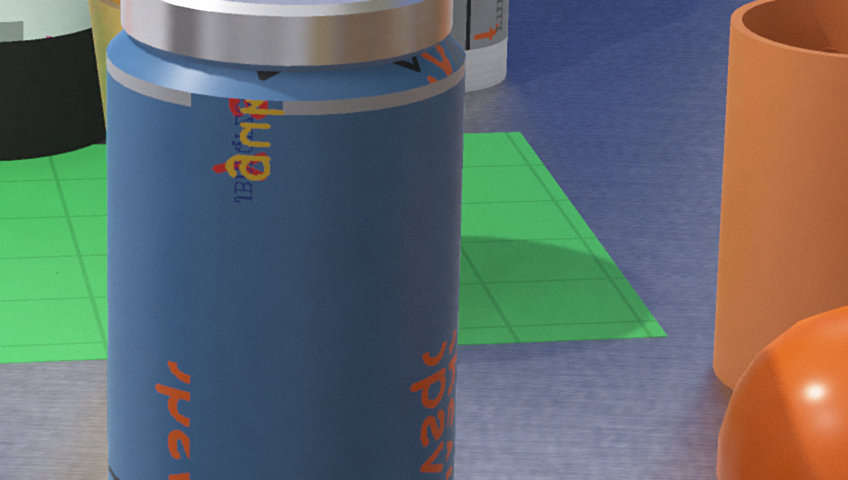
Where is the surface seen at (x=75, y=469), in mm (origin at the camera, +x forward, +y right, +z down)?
(940, -89, 59)

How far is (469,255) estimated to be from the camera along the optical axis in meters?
1.111

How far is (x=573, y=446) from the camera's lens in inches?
37.94

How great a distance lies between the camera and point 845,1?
102.3 cm

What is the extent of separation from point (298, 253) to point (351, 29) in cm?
5.1

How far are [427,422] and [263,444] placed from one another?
1.61 inches

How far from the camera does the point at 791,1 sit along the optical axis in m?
1.019

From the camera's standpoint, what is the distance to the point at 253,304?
2.653ft

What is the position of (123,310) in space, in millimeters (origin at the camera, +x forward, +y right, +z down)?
(831, -68, 16)

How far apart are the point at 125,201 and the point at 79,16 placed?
0.379 metres

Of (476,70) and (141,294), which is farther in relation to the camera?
(476,70)

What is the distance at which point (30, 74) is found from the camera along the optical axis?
118.6cm

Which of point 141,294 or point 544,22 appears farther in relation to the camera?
point 544,22

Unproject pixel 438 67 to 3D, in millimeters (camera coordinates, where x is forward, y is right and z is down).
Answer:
(815, 3, -38)

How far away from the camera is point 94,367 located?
3.320ft

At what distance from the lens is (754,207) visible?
0.986 m

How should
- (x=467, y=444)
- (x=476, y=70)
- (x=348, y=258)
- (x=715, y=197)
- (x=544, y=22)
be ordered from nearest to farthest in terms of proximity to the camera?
(x=348, y=258) < (x=467, y=444) < (x=715, y=197) < (x=476, y=70) < (x=544, y=22)

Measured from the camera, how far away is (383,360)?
2.692 feet

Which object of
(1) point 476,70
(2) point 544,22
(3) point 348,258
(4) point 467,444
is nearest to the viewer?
(3) point 348,258

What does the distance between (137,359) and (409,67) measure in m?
0.091

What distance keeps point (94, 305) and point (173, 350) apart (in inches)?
9.59

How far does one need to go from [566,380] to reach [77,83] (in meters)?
0.258
